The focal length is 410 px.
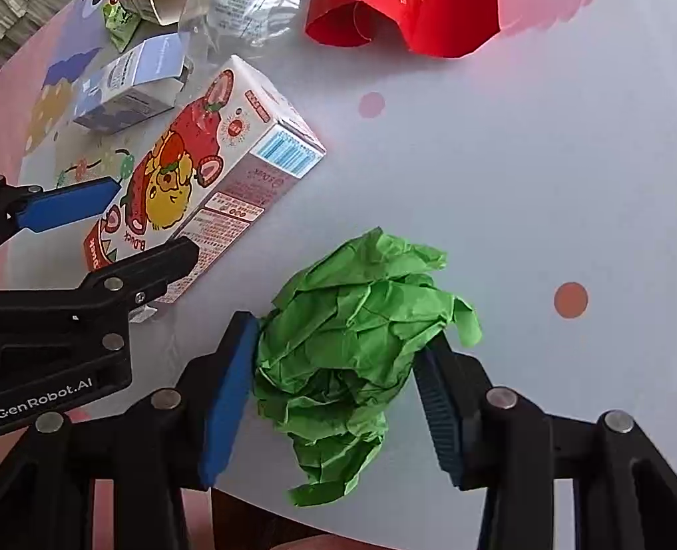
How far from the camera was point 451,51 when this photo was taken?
158 mm

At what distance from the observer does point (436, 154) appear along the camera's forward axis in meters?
0.165

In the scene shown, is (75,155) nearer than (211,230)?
No

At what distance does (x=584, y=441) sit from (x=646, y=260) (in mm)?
92

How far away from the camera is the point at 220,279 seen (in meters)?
0.211

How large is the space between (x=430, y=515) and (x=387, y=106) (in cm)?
18.7

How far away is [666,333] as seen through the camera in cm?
11.7

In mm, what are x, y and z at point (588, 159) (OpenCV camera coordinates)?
(100, -42, 135)

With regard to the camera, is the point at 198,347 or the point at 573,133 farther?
the point at 198,347

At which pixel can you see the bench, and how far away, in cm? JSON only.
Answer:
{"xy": [580, 165], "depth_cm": 13.7}

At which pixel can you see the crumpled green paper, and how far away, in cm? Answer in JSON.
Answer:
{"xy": [351, 344], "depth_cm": 10.8}

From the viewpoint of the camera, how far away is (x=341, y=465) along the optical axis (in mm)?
122

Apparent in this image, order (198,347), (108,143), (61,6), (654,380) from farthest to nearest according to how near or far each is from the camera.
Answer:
1. (61,6)
2. (108,143)
3. (198,347)
4. (654,380)

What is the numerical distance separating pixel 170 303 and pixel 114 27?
279 millimetres

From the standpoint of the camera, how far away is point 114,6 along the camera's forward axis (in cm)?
28.7

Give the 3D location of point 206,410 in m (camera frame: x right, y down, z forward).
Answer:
(-0.028, 0.030, 0.082)

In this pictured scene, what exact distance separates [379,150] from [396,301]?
0.302 feet

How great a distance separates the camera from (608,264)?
130 millimetres

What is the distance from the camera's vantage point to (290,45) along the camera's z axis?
0.675 ft
